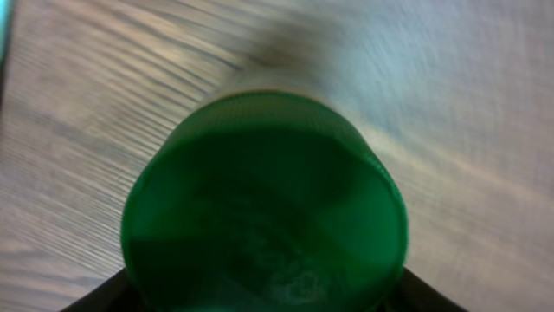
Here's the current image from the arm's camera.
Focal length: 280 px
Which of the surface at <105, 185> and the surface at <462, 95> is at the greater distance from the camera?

the surface at <105, 185>

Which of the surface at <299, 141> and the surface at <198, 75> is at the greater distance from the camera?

the surface at <198, 75>

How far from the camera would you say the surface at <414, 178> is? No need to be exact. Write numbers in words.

fourteen centimetres

